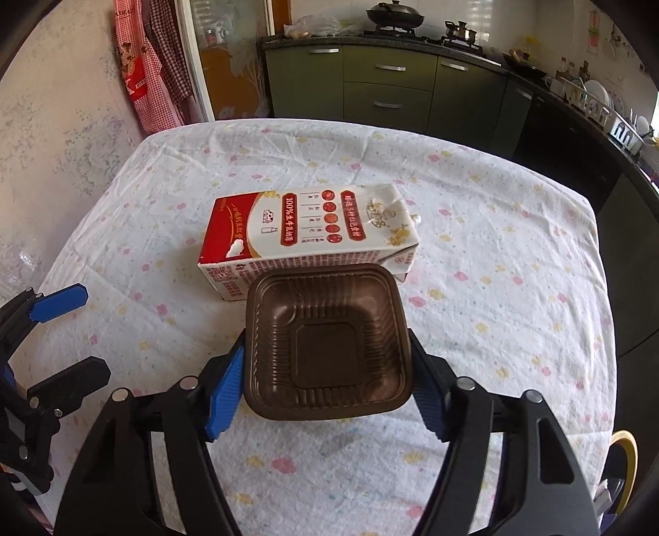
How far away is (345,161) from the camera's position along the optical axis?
0.712ft

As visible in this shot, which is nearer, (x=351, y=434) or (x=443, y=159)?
(x=351, y=434)

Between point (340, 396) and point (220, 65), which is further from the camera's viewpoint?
point (220, 65)

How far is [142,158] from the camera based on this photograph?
0.844ft

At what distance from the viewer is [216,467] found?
0.295 feet

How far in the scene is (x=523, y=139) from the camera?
0.768 m

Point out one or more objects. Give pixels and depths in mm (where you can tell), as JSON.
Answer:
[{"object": "brown plastic tray", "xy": [328, 344], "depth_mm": 116}, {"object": "table", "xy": [515, 264], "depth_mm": 151}, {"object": "yellow-rimmed bin", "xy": [624, 450]}]

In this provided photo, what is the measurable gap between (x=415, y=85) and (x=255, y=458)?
141.8 centimetres

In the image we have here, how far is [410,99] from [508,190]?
119.1cm

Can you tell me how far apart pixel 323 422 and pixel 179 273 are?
13.5cm

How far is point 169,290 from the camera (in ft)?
0.495

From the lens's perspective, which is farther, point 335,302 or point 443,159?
point 443,159

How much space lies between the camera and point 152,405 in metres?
0.062

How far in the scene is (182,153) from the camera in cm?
24.8

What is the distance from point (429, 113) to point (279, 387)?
141.7cm

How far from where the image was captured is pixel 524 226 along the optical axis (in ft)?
0.566

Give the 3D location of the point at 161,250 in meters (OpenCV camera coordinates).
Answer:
(-0.134, -0.016, 0.173)

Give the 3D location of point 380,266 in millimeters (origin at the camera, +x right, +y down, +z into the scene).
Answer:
(26, -1, 121)
